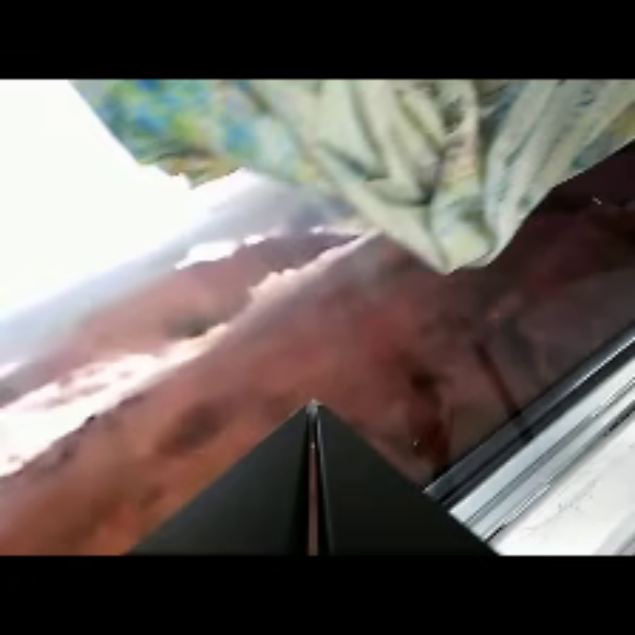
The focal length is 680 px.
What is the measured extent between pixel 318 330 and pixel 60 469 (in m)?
0.214

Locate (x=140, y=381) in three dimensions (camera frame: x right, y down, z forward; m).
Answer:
(-0.110, 0.038, 0.481)

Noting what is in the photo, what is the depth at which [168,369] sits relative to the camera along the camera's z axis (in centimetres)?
48.9

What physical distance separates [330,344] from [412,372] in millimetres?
76

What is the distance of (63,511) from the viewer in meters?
0.444

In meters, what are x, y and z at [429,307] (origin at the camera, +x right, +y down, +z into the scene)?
(0.112, -0.017, 0.575)

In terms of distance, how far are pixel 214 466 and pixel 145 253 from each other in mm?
163

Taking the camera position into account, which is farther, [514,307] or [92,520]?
[514,307]

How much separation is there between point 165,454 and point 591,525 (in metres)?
0.372

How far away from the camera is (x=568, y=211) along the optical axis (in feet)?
2.142

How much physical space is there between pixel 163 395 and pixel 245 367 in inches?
2.53

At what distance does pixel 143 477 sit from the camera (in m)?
0.464

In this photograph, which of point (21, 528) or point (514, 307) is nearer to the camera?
point (21, 528)

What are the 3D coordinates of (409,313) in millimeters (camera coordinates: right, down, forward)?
(94, -12, 568)

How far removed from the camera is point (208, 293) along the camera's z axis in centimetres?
51.2

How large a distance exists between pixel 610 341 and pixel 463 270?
17.7cm

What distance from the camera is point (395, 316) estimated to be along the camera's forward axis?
0.563m

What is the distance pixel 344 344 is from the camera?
21.25 inches

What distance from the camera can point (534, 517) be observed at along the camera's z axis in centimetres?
57.8

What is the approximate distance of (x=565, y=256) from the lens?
640 millimetres
